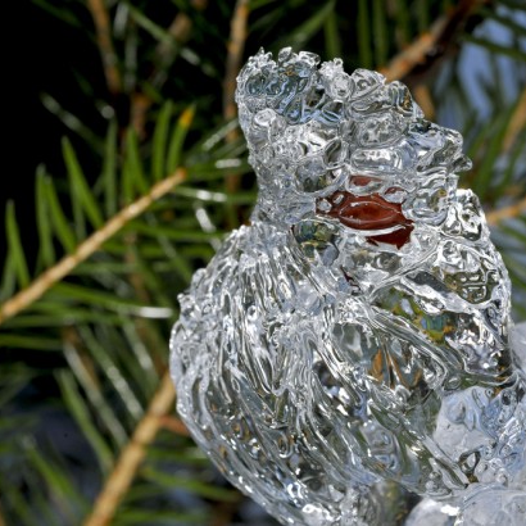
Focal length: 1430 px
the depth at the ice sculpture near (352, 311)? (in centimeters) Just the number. 26.3
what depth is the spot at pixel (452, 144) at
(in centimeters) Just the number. 25.6
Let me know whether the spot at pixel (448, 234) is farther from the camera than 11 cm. yes
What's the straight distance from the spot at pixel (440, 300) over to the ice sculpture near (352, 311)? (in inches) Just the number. 0.7
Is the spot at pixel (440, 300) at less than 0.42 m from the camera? yes
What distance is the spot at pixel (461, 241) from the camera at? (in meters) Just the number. 0.260
